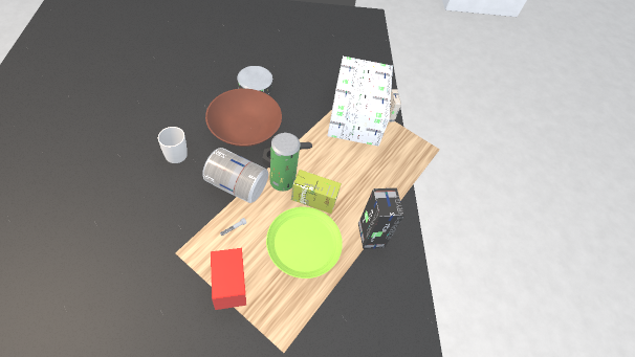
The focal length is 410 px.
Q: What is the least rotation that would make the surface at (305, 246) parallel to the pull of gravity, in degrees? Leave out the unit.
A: 90
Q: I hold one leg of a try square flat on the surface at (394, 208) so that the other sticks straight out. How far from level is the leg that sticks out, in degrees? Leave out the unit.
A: 90
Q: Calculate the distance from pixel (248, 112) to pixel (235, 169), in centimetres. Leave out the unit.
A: 21.8
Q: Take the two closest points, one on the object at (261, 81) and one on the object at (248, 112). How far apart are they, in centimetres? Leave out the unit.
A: 1.4
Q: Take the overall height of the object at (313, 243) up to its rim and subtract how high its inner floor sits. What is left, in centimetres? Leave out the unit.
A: 1.0
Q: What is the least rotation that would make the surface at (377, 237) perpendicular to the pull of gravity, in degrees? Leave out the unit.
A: 90
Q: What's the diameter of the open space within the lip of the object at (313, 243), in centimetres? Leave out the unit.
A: 13.9
